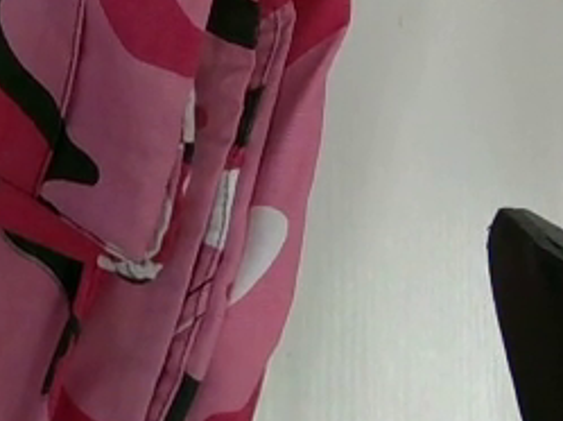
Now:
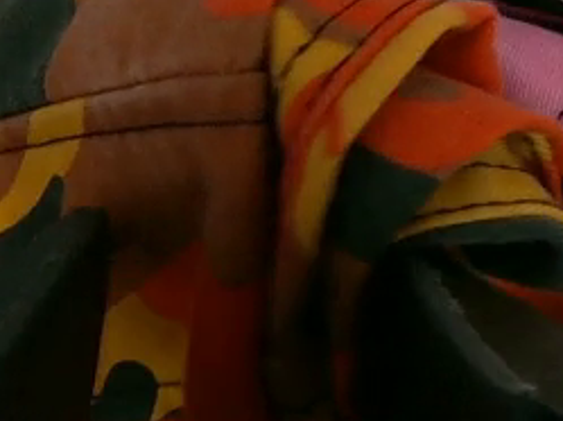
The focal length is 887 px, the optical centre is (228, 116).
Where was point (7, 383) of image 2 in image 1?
on the gripper
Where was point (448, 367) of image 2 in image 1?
on the gripper
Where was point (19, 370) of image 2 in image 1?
on the gripper
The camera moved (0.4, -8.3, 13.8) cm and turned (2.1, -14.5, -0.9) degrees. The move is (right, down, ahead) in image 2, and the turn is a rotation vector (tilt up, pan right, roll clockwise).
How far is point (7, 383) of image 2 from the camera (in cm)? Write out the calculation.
In image 1: it moves with the camera, so can't triangulate
Depth ~ 9.5 cm
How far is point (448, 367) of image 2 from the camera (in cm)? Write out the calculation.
In image 1: it moves with the camera, so can't triangulate
Depth ~ 9.4 cm
